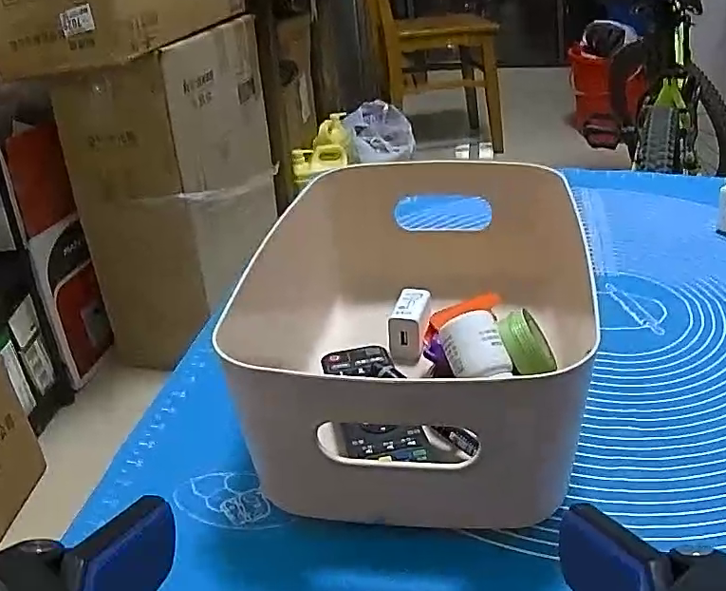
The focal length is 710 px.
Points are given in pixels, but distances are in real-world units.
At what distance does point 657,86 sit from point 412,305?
3.072 feet

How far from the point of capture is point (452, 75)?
2.636 metres

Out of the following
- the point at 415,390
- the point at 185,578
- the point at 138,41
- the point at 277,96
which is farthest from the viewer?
the point at 277,96

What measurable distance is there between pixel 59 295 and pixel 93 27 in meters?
0.533

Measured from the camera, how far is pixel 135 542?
11.5 centimetres

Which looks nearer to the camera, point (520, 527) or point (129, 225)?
point (520, 527)

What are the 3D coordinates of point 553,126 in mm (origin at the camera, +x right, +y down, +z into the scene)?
(713, -640, 2549)

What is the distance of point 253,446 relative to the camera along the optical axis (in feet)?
1.202

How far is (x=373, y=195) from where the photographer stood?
583 millimetres

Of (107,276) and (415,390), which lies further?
(107,276)

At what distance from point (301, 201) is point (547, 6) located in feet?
10.208

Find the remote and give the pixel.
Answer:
[360, 361]

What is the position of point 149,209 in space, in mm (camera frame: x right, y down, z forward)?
(-373, -153, 1196)

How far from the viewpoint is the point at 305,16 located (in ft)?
6.059

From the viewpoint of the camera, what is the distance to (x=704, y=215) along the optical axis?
2.363 feet

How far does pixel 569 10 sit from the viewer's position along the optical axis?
10.209 feet

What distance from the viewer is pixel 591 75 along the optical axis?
7.406ft

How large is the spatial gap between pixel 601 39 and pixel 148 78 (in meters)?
1.694
